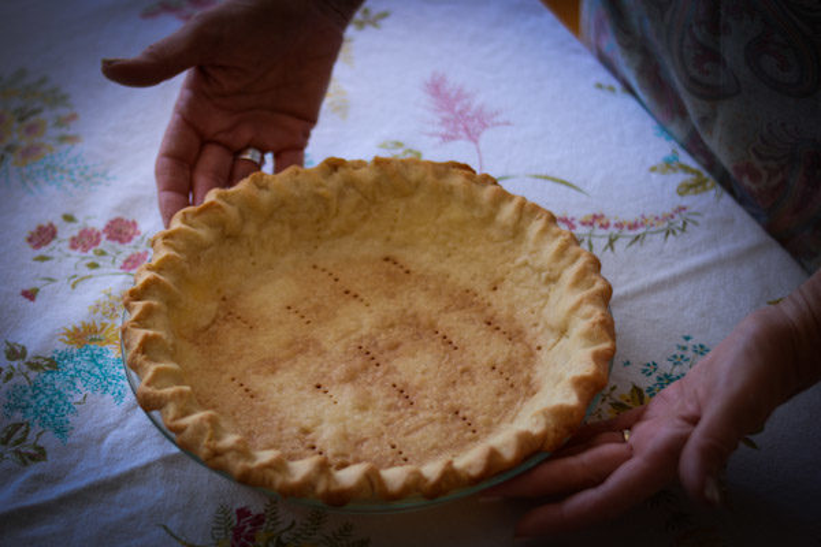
### For this image, determine the depth of the golden brown crust @ [370, 331]. I need it in cm. Use a full sentence.
The golden brown crust @ [370, 331] lies at roughly 48.3cm from the camera.

### For this image, determine the depth of the crimped pastry rim. I need it in cm. Use a full sentence.
The crimped pastry rim lies at roughly 37.7cm from the camera.

### For this image, determine the depth of point [81, 71]. I need it in cm. Use a full sentence.
Point [81, 71] lies at roughly 68.3cm from the camera.

### For this image, determine the depth of point [654, 233]. I need it in cm. Use a full sentence.
Point [654, 233] lies at roughly 56.8cm from the camera.

